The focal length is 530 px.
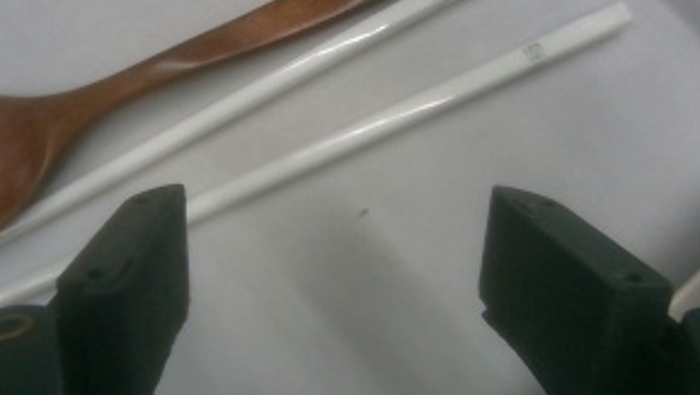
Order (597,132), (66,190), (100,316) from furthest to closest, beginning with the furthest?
1. (597,132)
2. (66,190)
3. (100,316)

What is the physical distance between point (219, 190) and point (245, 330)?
0.128 ft

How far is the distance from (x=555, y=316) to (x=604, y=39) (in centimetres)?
11.1

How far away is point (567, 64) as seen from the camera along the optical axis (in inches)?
6.36

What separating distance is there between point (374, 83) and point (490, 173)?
0.137 ft

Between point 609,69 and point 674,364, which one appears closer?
point 674,364

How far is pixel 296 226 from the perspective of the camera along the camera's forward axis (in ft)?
0.48

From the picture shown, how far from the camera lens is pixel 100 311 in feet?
0.20

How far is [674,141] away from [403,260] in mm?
85

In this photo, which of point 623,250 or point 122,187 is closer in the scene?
point 623,250

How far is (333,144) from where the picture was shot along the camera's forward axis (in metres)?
0.15

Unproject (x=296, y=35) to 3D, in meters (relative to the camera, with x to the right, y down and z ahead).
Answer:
(-0.016, -0.047, 0.149)

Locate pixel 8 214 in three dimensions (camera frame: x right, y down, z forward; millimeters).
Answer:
(-90, 5, 129)

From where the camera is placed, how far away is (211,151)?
147 mm

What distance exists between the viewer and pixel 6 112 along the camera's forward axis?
12.9 centimetres

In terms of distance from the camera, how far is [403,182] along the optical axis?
15.1 centimetres

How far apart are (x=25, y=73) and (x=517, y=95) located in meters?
0.14

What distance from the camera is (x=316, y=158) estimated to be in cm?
14.8

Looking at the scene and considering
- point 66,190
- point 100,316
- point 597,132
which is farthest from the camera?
point 597,132

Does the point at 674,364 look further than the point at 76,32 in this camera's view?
No

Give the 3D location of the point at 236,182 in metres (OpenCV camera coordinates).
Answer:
(-0.032, -0.004, 0.145)

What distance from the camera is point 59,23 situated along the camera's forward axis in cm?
14.8
